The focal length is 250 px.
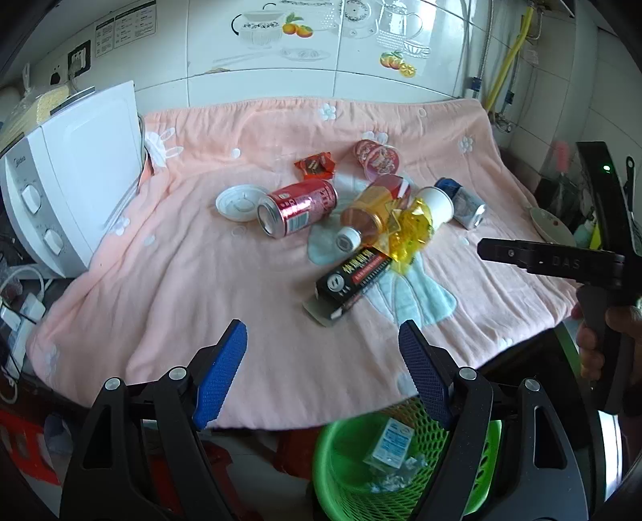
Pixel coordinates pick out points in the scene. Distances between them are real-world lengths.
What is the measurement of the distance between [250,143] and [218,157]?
79 millimetres

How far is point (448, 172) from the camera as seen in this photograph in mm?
550

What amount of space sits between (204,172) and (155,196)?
0.141m

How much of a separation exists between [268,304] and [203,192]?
0.933 ft

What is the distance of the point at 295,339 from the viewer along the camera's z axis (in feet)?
0.804

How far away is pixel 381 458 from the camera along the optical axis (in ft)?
1.064

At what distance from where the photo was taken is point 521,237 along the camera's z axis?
17.24 inches

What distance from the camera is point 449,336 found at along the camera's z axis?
10.13 inches

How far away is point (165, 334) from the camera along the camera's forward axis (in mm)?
221

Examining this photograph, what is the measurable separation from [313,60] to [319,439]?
2.141 ft

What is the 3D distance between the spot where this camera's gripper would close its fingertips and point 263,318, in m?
0.145

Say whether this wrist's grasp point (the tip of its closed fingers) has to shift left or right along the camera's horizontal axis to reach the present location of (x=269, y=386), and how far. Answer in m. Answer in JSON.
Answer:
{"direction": "left", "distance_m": 0.050}

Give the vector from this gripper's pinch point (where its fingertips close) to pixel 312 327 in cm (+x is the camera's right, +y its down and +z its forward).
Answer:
(-1.2, 3.8, 12.8)

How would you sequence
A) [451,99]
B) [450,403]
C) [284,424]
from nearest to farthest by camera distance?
[450,403]
[284,424]
[451,99]

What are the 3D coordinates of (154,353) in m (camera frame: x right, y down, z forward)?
(-0.177, 0.099, 0.202)

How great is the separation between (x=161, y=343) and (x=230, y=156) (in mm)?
422

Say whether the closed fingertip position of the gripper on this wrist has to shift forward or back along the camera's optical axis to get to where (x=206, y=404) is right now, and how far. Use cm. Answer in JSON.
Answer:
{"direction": "back", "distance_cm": 6.4}

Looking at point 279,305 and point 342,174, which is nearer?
point 279,305

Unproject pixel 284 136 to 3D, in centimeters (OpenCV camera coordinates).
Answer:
(-8.5, -26.5, 48.4)

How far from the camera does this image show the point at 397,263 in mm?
324

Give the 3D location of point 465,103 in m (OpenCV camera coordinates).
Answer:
(0.368, -0.403, 0.470)

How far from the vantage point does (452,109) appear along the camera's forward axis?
18.98 inches

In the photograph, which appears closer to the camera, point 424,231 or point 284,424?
point 284,424

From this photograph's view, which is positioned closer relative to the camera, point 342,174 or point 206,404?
point 206,404

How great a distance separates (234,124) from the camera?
1.438 feet

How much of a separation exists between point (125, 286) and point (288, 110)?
44.8 centimetres

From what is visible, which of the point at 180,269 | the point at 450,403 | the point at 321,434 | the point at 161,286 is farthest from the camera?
the point at 180,269
